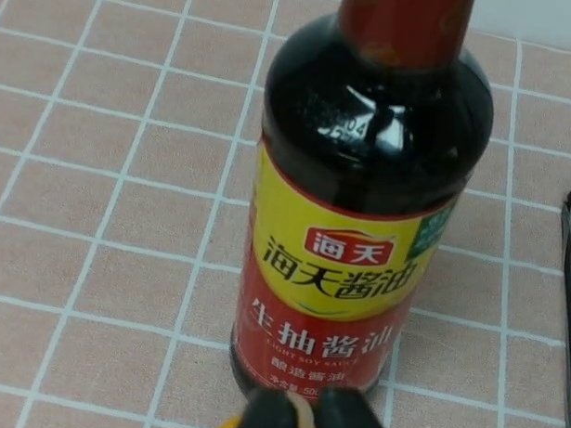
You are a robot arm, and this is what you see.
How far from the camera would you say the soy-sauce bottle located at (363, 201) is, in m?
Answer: 0.216
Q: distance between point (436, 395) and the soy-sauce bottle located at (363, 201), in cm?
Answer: 16.7
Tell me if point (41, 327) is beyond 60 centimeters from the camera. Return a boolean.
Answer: False
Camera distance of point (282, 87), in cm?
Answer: 21.8
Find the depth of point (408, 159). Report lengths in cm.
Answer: 20.8
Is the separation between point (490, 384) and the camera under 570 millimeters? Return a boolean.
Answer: True
